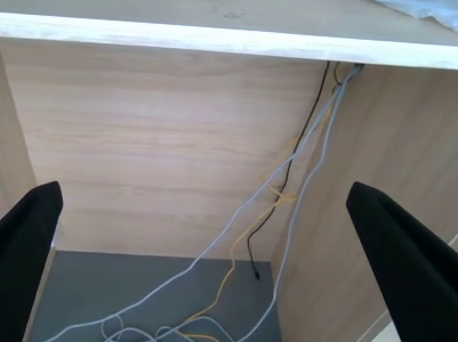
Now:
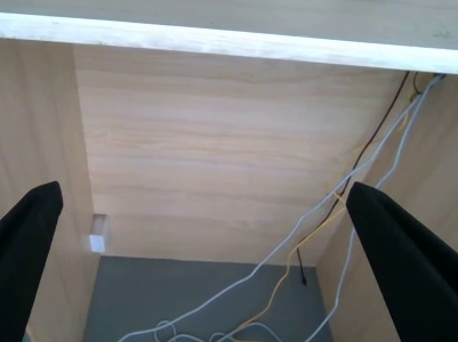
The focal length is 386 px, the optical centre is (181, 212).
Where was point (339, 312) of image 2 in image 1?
[284, 306]
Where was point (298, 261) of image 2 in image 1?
[249, 256]
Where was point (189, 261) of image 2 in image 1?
[142, 256]
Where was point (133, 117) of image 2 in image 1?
[66, 111]
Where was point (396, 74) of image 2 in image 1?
[318, 65]
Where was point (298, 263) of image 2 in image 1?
[249, 258]
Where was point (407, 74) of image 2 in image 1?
[328, 65]
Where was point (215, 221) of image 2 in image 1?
[163, 216]
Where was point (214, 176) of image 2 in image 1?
[155, 169]
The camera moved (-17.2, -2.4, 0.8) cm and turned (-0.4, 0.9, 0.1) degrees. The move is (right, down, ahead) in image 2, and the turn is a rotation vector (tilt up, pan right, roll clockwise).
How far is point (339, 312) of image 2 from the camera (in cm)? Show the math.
Match in image 1: (284, 306)
Lens distortion: small
Without the rotation = (284, 306) rotated by (0.4, -0.9, -0.1) degrees = (278, 303)
Parallax in x = 278 − 339 = -61 px
Pixels from centre = 278 − 181 = 97 px
Depth = (focal length × move right − pixels from centre × move ahead) ÷ parallax = (386 × (-17.2) − 97 × 0.8) ÷ (-61) = (-6639.2 − 77.6) ÷ (-61) = -6716.8 ÷ (-61) = 110.1 cm
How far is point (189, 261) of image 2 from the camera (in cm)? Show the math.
Match in image 1: (142, 256)
Lens distortion: small
Without the rotation = (142, 256) rotated by (0.4, -0.9, -0.1) degrees = (136, 253)
Parallax in x = 136 − 189 = -53 px
Pixels from centre = 136 − 181 = -45 px
Depth = (focal length × move right − pixels from centre × move ahead) ÷ parallax = (386 × (-17.2) − (-45) × 0.8) ÷ (-53) = (-6639.2 − (-36)) ÷ (-53) = -6603.2 ÷ (-53) = 124.6 cm
